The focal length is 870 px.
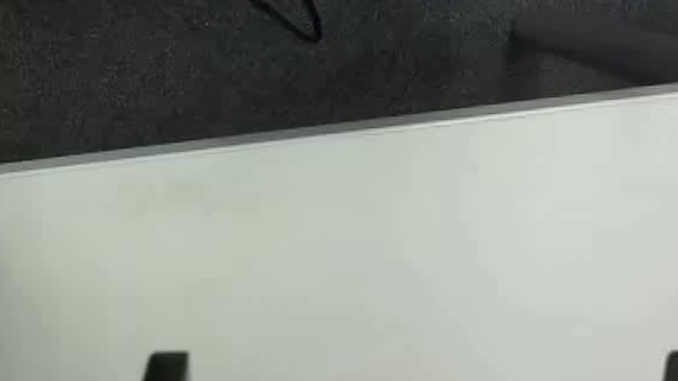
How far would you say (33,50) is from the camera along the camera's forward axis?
51.06 inches

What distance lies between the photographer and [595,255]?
585 millimetres

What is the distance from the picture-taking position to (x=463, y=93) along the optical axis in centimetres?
143.1

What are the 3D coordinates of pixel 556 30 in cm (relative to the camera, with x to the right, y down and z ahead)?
(29.9, -22.1, 127.9)

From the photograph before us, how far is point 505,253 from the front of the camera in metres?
0.574

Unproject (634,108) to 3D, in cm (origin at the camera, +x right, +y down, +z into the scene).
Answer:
(17.8, -4.8, 55.6)

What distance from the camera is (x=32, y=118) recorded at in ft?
4.349

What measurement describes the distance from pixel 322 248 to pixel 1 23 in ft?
3.017

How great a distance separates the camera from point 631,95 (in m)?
0.560

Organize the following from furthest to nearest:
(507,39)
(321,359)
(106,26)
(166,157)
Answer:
(507,39) → (106,26) → (321,359) → (166,157)

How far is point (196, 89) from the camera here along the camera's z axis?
53.40 inches

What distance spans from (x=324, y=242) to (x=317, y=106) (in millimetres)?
862

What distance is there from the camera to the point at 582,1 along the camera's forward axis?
1.423 meters

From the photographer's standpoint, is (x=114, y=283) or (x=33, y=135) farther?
(x=33, y=135)

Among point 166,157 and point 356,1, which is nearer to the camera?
point 166,157

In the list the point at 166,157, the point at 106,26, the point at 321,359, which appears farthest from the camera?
the point at 106,26

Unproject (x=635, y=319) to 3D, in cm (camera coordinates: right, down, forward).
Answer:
(19.9, 8.9, 60.7)

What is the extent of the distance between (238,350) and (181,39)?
0.850m

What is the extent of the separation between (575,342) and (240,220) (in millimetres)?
246

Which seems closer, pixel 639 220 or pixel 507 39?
pixel 639 220

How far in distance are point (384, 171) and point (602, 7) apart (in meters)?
1.003

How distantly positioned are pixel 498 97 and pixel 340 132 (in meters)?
0.950

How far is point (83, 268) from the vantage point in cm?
54.5
